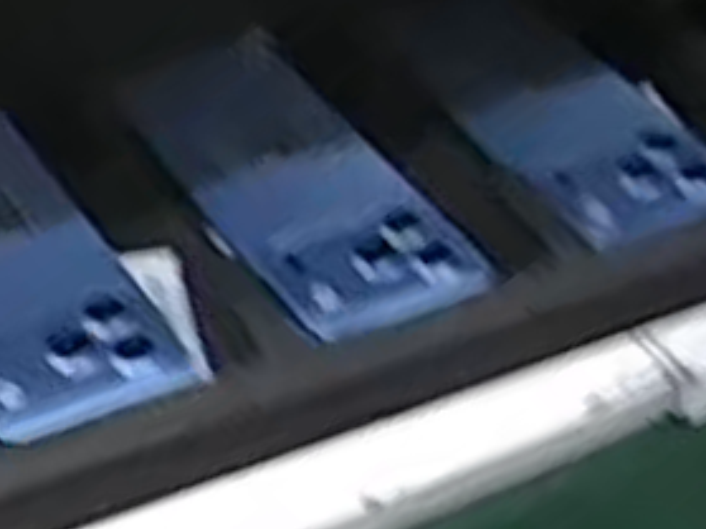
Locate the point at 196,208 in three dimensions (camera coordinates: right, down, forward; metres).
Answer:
(-0.056, -0.020, 0.658)

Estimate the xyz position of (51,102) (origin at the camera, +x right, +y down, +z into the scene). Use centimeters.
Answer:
(-11.1, -6.0, 67.3)

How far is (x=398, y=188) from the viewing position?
0.650m

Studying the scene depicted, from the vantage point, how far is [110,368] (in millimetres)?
594

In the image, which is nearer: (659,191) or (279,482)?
(279,482)

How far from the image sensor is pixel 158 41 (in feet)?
2.287

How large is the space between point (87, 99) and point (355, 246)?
0.404ft

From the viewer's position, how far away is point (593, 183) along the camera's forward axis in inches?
25.55

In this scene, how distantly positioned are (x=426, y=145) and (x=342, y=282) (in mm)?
63

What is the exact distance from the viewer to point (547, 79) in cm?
70.7

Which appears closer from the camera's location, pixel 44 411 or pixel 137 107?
pixel 44 411

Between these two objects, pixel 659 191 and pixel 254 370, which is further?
pixel 659 191

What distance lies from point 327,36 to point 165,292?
0.119 m

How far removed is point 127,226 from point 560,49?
182 mm

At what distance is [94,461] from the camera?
573 millimetres

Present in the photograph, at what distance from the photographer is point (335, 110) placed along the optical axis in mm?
678

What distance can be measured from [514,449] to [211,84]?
18.9 cm

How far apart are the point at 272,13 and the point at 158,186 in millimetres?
81

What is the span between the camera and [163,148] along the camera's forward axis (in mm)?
673

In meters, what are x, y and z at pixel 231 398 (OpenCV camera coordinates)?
(-0.039, 0.043, 0.591)

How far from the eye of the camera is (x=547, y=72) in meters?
0.709
